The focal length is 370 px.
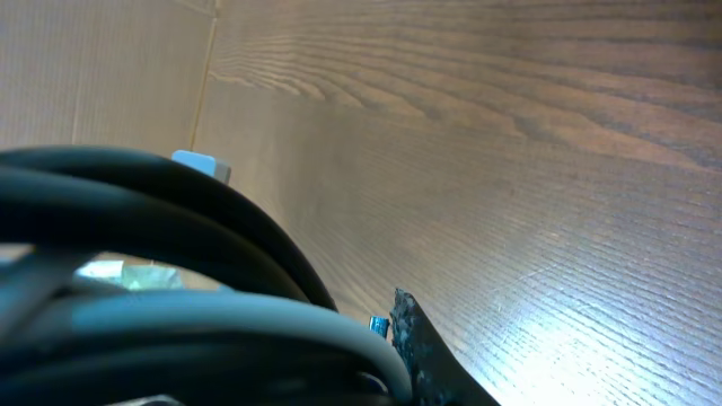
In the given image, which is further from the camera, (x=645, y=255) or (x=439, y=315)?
(x=439, y=315)

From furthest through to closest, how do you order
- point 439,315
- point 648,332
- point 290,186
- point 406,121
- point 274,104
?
1. point 274,104
2. point 290,186
3. point 406,121
4. point 439,315
5. point 648,332

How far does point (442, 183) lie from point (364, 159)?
9.9 centimetres

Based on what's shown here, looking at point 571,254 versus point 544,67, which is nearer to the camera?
point 571,254

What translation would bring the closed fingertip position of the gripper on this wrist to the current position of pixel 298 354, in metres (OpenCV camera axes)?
(-0.011, -0.007, -0.028)

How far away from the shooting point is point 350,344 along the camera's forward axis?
69 mm

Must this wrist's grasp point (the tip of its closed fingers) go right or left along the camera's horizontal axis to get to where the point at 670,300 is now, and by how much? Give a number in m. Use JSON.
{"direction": "right", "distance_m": 0.152}

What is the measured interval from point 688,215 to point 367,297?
0.787ft

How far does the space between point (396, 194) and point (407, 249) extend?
50 millimetres

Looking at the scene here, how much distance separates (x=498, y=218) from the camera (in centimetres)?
24.9

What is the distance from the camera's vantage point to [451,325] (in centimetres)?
26.9

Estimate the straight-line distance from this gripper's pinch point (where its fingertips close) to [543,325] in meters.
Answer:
0.173

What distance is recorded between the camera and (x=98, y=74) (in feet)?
2.333

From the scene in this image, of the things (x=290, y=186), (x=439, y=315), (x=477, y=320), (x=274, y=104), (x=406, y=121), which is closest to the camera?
(x=477, y=320)

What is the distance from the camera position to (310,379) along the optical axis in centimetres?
6.2

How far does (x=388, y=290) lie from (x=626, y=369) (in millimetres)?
175

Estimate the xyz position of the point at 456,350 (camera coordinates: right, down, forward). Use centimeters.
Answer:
(7.2, 10.8, 26.4)

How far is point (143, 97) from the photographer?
0.765 metres

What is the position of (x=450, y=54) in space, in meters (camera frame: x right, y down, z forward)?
(0.074, -0.117, 0.292)

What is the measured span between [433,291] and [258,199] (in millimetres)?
338

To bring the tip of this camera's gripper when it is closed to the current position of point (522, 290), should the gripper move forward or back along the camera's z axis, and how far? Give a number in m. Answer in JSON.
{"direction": "forward", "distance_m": 0.137}

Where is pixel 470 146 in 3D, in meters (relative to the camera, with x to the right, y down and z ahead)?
(0.084, -0.041, 0.270)

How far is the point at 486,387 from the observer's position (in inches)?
9.58

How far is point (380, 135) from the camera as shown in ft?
1.140

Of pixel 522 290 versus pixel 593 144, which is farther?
pixel 522 290

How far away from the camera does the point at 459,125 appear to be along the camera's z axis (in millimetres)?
279

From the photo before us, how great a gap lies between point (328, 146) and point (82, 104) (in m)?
0.604
